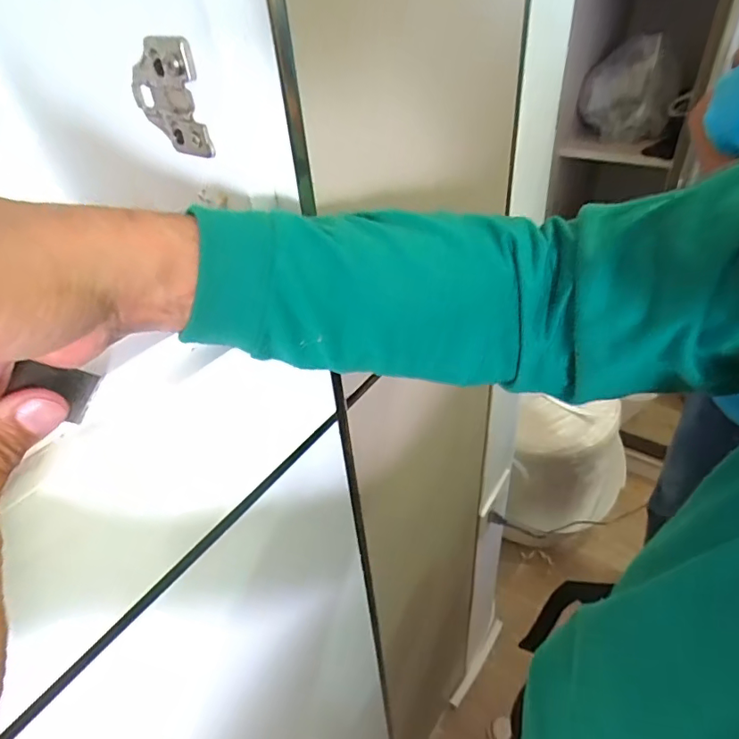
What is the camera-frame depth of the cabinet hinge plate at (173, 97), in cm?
25.7
